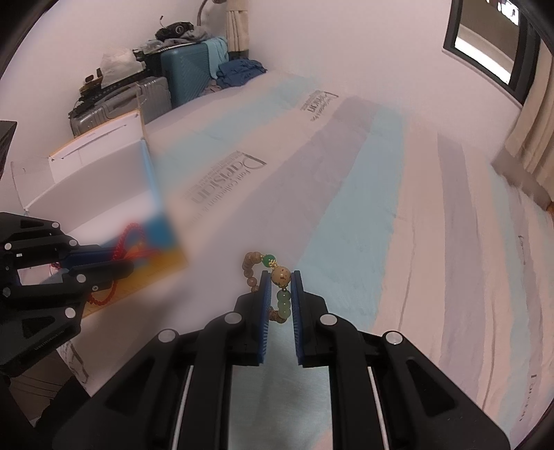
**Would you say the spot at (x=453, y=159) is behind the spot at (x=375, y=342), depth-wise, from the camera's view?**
Yes

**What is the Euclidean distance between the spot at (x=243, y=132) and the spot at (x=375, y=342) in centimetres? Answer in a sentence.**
I get 61.9 cm.

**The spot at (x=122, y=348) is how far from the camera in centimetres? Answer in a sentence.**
Its depth is about 19.8 cm.

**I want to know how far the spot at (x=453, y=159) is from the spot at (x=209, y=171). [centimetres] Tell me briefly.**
Around 87.2 cm.

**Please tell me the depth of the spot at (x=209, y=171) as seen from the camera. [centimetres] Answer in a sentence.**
It's about 45.1 cm away.

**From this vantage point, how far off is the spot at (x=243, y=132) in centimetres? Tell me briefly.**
Maybe 57.7 cm.

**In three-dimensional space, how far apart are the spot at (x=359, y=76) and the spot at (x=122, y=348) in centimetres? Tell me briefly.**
Roughly 118.1 cm in a straight line.

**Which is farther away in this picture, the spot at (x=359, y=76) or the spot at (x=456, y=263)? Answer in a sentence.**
The spot at (x=359, y=76) is the farther one.

